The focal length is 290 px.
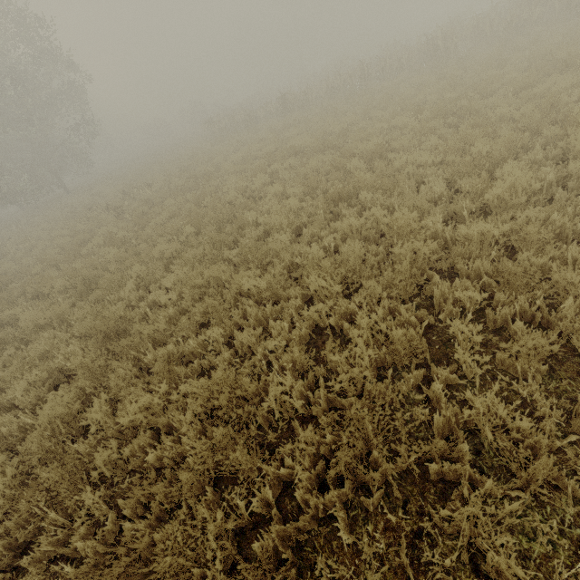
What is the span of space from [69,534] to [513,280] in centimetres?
584

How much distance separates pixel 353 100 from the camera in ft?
53.7

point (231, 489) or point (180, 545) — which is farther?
point (231, 489)

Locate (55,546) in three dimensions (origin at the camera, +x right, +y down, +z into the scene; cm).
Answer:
(-250, 273, 310)

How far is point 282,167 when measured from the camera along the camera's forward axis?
423 inches

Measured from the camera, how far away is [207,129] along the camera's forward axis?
28.0 metres

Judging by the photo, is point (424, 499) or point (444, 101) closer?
point (424, 499)

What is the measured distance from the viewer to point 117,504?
337cm

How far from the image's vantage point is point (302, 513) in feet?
8.96

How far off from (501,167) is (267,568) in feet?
24.7

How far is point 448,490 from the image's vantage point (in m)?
2.52

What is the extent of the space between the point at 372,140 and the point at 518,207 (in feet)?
17.9

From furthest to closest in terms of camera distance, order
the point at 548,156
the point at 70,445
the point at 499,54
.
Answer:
the point at 499,54, the point at 548,156, the point at 70,445

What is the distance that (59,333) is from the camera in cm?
634

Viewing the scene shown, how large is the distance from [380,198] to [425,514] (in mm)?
5591

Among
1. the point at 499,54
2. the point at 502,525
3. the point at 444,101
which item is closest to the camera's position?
the point at 502,525

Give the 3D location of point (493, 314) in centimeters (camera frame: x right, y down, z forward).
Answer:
(240, 29, 343)

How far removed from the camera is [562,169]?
5.18m

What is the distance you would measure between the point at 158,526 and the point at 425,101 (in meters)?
15.9

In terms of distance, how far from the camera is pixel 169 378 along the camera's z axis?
419 cm

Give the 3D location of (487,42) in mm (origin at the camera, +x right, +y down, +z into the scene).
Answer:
(12054, -15157, 17734)

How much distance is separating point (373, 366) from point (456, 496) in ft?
4.72

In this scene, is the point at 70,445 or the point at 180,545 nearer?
the point at 180,545
